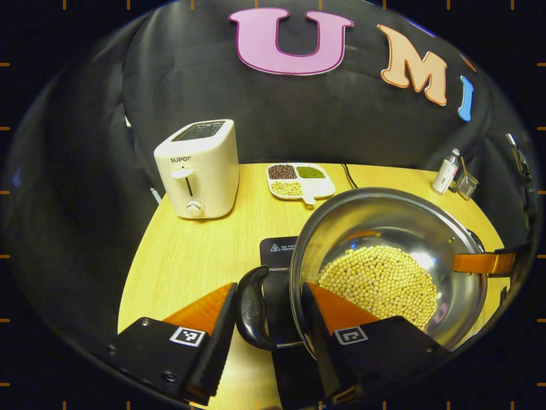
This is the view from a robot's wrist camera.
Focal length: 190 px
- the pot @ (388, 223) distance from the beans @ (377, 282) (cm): 9
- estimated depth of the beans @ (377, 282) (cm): 17
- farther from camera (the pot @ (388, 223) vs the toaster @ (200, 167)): toaster
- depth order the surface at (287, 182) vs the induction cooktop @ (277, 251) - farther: surface at (287, 182)
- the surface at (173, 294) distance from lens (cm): 21
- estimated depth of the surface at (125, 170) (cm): 41
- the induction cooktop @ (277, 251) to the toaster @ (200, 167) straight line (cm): 17
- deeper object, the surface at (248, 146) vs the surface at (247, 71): surface at (248, 146)
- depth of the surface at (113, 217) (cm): 38
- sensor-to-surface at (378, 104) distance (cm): 38
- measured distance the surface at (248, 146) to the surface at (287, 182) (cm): 18
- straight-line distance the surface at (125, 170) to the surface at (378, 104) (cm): 78
